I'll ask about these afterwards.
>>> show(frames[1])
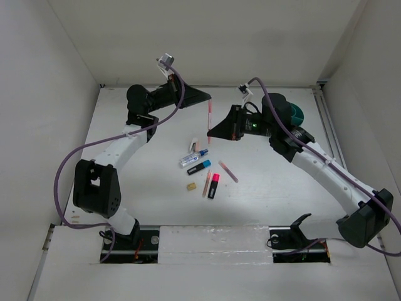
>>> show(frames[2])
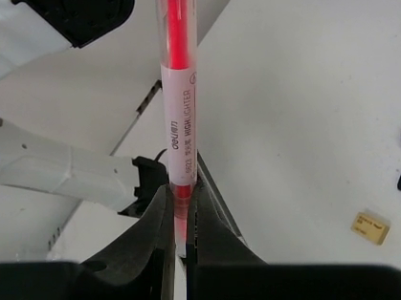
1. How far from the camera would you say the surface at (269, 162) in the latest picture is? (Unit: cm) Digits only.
54.1
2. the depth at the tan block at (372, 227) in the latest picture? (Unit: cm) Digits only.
39.7
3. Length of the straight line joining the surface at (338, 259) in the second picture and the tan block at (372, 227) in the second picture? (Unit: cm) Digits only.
5.8
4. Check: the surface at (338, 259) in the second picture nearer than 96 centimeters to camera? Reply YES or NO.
YES.
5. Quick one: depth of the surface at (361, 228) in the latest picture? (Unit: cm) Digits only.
40.6
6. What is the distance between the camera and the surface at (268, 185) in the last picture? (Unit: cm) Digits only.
53.2
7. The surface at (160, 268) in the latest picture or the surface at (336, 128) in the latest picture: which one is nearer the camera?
surface at (160, 268) in the latest picture
